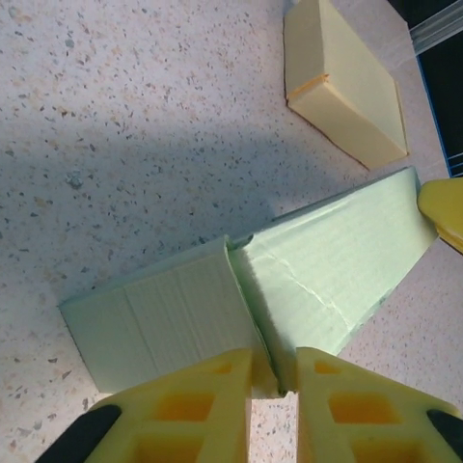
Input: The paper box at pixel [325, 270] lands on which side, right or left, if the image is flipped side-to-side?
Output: left
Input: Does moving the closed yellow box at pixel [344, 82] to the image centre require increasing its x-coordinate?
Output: no
